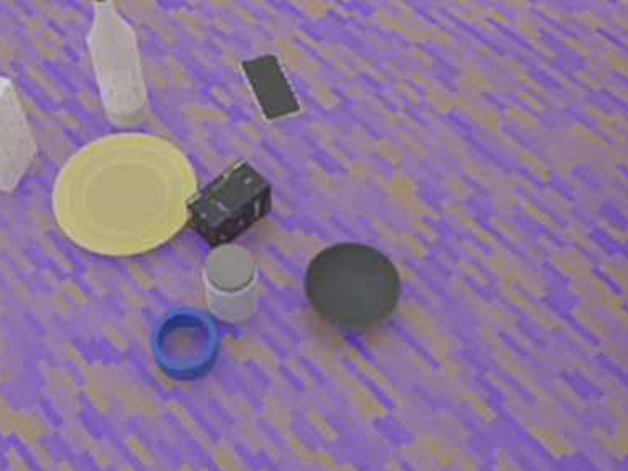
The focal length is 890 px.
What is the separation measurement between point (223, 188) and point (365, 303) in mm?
281

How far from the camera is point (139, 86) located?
1454mm

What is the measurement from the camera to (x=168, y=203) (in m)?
1.441

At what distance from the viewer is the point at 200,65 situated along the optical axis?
1.595 meters

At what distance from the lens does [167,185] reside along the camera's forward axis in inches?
57.45

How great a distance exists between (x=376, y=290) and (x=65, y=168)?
552 millimetres

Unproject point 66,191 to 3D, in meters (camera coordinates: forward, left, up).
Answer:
(1.435, 0.409, 0.072)

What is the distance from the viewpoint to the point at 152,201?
56.84 inches

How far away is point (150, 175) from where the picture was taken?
4.819 ft

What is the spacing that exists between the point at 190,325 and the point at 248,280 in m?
0.144

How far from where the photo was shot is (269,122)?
1531mm

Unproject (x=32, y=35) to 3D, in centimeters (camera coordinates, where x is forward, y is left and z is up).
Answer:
(161.7, 53.0, 37.7)

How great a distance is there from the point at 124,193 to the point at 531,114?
71.2cm

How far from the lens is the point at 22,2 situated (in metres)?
1.657

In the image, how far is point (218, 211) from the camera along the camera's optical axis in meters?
1.350

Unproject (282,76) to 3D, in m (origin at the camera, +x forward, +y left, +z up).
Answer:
(1.578, 0.057, 0.284)
